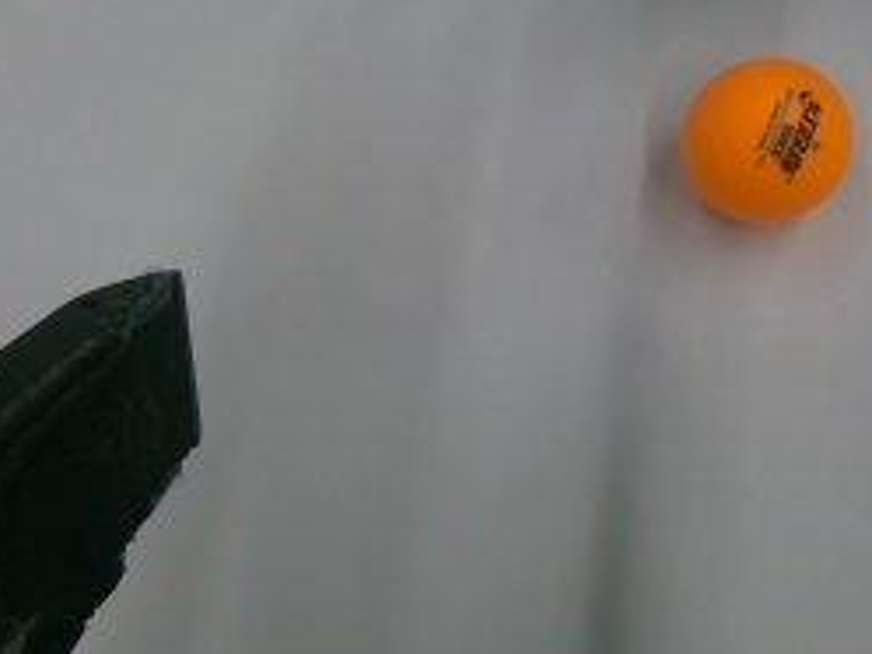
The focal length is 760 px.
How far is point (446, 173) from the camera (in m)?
0.224
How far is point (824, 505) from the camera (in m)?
0.176
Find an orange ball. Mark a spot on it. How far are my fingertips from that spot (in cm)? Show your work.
Where the fingertips would meet: at (562, 299), depth ≈ 11.4 cm
Orange ball: at (768, 134), depth ≈ 17.0 cm
Ahead = object depth − fingertip depth = 17.0 − 11.4 = 5.6 cm
Right of the fingertips ≈ 5.1 cm
Down from the fingertips ≈ -3.3 cm
Distance = √(ahead² + right² + down²) = √(5.6² + 5.1² + (-3.3)²) = 8.3 cm
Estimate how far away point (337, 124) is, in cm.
23.6
